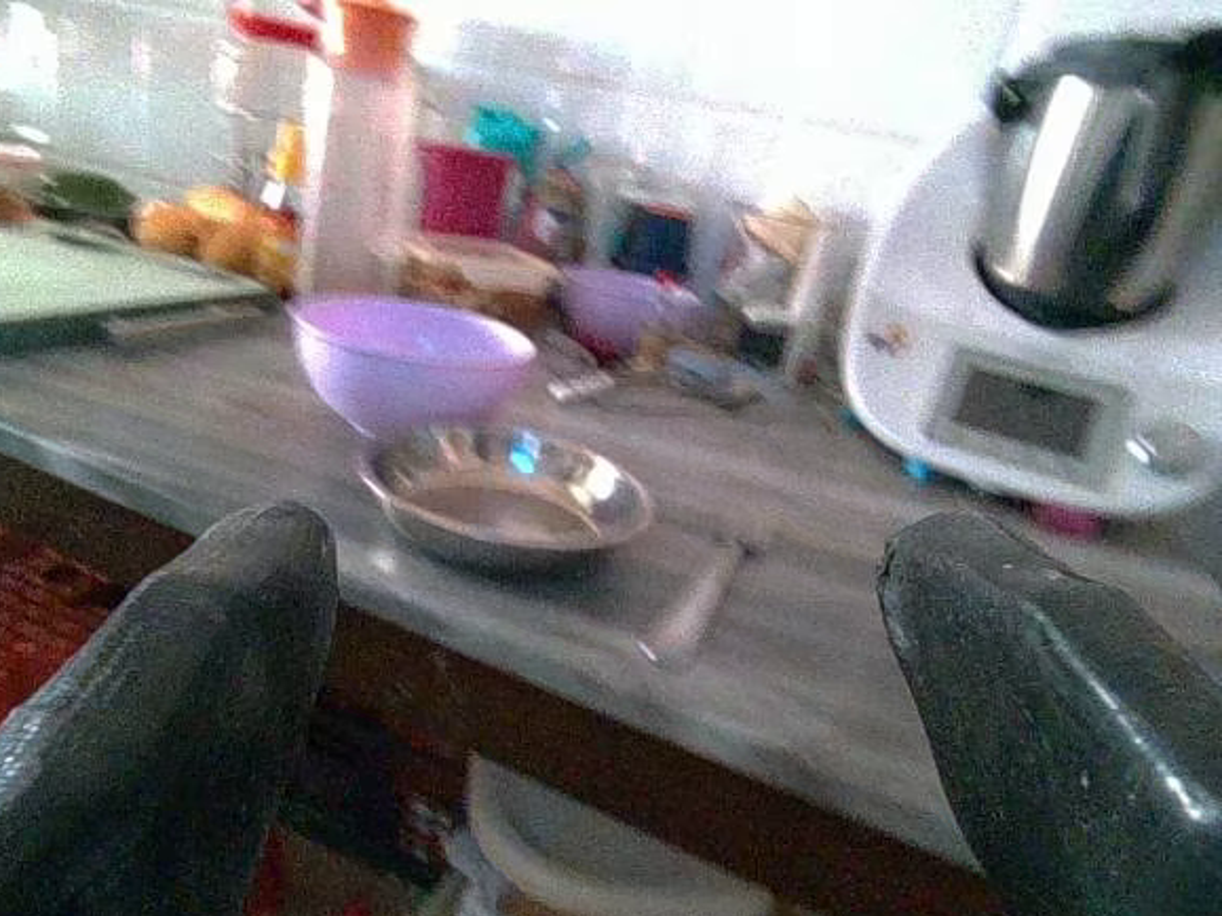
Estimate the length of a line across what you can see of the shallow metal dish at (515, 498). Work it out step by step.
True size ≈ 12.6 cm
Endpoints: (375, 493), (651, 504)
Size in the image = √((651 - 375)² + (504 - 493)²) = 276 px
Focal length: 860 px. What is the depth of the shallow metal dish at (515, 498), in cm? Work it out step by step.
Depth = focal length · true size / size in the image = 860 · 12.6 / 276 = 39.3 cm
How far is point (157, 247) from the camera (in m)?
0.789
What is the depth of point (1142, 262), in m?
0.592
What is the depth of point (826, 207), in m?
0.843
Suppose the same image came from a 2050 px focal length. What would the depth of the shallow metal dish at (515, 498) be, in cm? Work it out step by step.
Depth = focal length · true size / size in the image = 2050 · 12.6 / 276 = 93.6 cm
